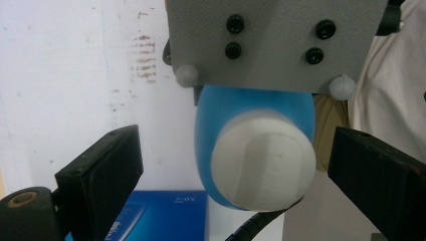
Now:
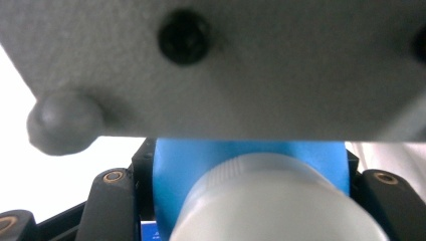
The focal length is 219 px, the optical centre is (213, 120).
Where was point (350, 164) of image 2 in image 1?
on the gripper
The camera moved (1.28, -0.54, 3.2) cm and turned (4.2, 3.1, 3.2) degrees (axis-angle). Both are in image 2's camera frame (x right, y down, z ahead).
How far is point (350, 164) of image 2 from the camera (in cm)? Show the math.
Same point in image 1: it moves with the camera, so can't triangulate
Estimated depth ~ 8.4 cm
